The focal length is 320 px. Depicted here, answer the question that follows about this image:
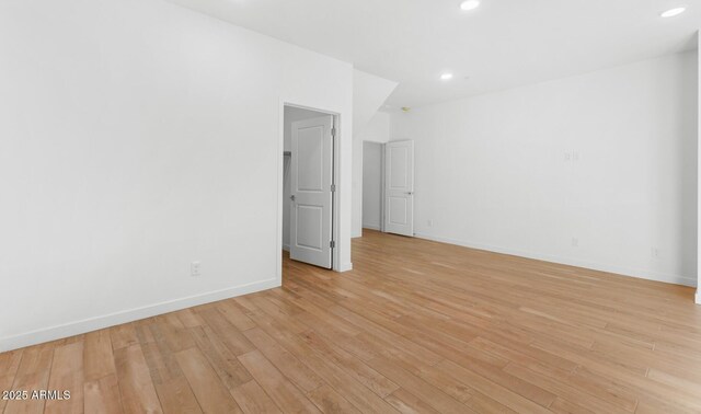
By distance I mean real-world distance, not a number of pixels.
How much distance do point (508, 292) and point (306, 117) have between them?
3860 millimetres

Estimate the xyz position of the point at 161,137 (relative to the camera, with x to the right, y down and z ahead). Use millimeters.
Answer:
(-1665, -613, 2832)

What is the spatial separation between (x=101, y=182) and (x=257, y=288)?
1733mm

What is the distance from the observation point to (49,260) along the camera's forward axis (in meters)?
2.37

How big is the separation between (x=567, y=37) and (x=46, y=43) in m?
4.80

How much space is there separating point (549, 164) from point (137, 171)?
5498 mm

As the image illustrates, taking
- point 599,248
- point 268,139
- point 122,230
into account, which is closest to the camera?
point 122,230

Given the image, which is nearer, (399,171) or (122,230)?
(122,230)

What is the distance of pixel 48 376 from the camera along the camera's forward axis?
6.42 feet

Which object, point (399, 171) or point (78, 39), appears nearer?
point (78, 39)

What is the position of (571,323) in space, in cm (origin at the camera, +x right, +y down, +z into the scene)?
(192, 102, 280)

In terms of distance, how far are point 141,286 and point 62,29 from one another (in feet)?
6.79

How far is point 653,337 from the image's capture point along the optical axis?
255cm

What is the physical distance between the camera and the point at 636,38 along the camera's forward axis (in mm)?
3559

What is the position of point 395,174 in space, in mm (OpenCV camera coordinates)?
(1054, -749, 7449)

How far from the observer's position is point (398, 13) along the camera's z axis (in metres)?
3.03

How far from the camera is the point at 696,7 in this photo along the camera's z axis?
293cm

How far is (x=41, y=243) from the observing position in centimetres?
234

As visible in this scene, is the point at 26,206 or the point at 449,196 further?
the point at 449,196

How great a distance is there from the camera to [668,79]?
403cm

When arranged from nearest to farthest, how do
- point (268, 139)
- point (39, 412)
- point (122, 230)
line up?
point (39, 412) < point (122, 230) < point (268, 139)

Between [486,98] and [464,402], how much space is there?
541 cm

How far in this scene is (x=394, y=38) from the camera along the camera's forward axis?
3.56 m
